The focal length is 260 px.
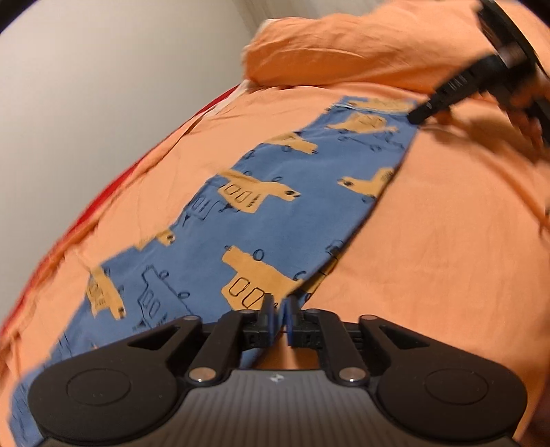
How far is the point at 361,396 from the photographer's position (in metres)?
0.048

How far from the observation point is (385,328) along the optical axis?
89mm

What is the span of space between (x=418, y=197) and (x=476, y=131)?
0.162 meters

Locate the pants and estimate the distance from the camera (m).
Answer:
(282, 219), 0.215 m

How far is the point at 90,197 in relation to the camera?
1083mm

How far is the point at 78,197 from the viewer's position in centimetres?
102.1

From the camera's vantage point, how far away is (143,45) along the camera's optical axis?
1.102 metres

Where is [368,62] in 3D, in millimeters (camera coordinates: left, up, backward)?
(-157, 309, -353)

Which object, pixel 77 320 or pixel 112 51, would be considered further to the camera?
pixel 112 51

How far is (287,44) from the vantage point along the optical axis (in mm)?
428

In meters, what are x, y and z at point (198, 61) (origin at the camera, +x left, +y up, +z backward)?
(0.601, 1.312, -1.505)

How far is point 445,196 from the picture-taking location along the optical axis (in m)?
0.182

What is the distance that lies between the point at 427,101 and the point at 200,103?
179.5 cm

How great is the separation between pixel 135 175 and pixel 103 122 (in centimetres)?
106.7

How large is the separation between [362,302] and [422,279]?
0.043 m

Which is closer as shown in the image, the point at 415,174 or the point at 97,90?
the point at 415,174

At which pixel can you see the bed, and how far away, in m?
(447, 247), 0.154 m

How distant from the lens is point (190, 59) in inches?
56.58

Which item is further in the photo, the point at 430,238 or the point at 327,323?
the point at 430,238
